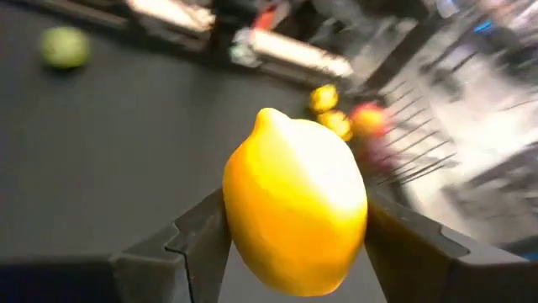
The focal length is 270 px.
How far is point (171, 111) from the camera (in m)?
0.411
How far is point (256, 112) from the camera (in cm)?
49.4
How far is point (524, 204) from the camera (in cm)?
234.1
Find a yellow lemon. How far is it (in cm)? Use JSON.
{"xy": [294, 190], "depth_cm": 7.8}
